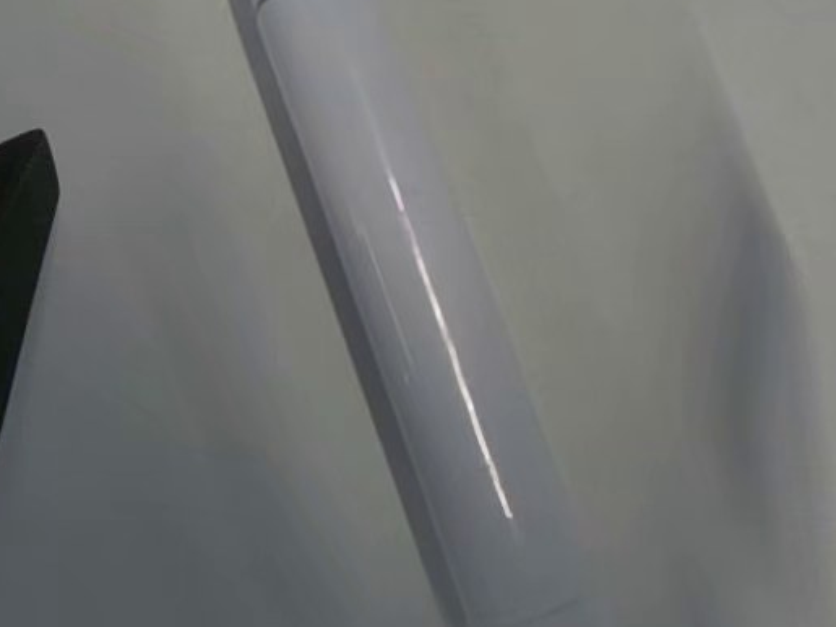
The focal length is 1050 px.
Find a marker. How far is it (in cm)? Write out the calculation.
Pixel: (388, 242)
Opposite edges: (345, 276), (468, 233)
Span in pixels = sqrt((468 - 345)^2 + (276 - 233)^2) = 130 px
Physical span ≈ 1.7 cm
Distance from the camera = focal length * physical span / span in pixels = 1050 * 1.7 / 130 = 13.7 cm
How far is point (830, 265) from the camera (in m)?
0.150
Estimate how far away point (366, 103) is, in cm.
13.8
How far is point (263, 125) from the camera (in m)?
0.143
